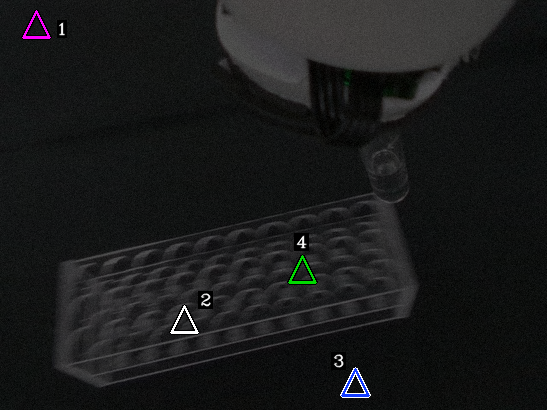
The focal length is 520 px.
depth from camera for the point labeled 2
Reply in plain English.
Its depth is about 44.4 cm.
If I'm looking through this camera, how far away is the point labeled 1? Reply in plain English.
About 66.9 cm from the camera.
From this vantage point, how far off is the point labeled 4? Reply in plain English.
Somewhere near 45.0 cm.
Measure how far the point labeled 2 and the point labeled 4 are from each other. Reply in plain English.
Looks like 10.9 cm.
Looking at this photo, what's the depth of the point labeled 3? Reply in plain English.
Its depth is about 40.4 cm.
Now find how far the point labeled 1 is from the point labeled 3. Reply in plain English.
Looks like 58.2 cm.
